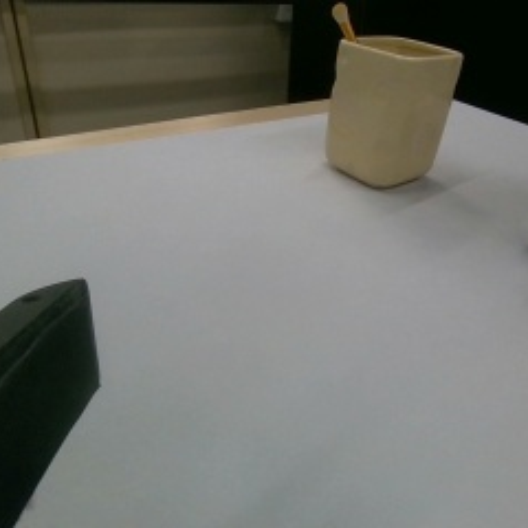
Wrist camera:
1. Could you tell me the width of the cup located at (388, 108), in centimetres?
Around 10.2 cm across.
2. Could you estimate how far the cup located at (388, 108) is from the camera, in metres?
Estimated at 0.374 m.
